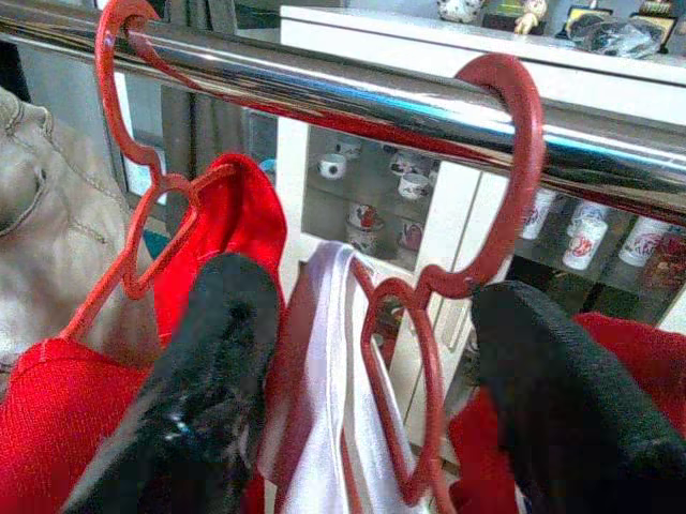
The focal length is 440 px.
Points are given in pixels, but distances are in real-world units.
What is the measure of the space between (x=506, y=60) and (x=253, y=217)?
198 mm

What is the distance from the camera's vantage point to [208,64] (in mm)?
145

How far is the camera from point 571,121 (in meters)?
0.106

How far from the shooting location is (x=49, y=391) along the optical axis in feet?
0.352

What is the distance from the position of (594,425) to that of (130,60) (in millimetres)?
178

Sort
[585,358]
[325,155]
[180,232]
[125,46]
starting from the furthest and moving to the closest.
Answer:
[325,155] → [180,232] → [125,46] → [585,358]

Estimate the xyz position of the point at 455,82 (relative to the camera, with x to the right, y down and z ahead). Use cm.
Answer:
(3.2, -4.7, 11.9)

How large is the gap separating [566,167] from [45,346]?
0.148 m

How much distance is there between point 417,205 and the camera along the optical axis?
2.693ft

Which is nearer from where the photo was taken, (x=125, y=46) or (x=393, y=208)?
(x=125, y=46)

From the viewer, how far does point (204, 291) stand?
0.256ft

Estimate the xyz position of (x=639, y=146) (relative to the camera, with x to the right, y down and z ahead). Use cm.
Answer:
(7.0, -2.5, 9.9)

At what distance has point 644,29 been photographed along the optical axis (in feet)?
1.732

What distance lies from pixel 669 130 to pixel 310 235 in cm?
80.9

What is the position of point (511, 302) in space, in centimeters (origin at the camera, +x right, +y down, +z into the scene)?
(3.5, 1.0, 8.8)

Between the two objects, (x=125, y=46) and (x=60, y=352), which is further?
(x=125, y=46)

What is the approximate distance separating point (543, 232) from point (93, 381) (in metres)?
0.760

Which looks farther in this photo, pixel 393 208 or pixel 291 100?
pixel 393 208

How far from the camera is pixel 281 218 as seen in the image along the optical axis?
0.281 m

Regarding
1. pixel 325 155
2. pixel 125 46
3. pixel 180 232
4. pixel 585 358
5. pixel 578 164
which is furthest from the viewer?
pixel 325 155

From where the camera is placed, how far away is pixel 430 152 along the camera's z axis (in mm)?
130

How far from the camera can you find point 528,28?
2.472 ft

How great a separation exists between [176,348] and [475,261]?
0.070 metres
